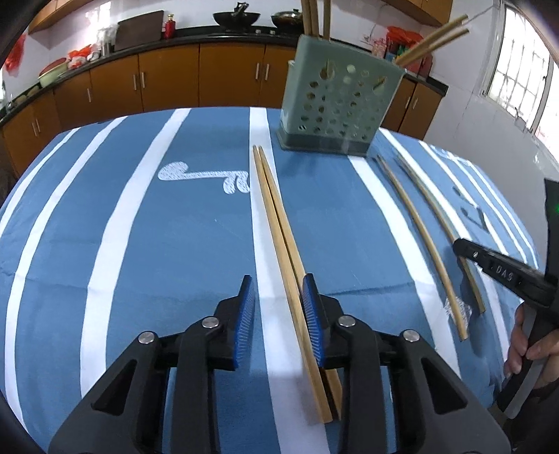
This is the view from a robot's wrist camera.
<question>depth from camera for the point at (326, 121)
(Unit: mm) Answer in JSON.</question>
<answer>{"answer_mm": 234}</answer>
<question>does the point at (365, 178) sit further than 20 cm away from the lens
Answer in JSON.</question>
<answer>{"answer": true}</answer>
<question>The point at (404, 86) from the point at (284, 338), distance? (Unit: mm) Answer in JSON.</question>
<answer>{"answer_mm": 1834}</answer>
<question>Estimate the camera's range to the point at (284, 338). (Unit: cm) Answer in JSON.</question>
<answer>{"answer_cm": 12.0}</answer>
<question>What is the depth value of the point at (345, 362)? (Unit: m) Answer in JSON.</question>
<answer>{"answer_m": 0.062}</answer>
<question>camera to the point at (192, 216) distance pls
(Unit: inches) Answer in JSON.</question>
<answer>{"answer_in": 6.7}</answer>
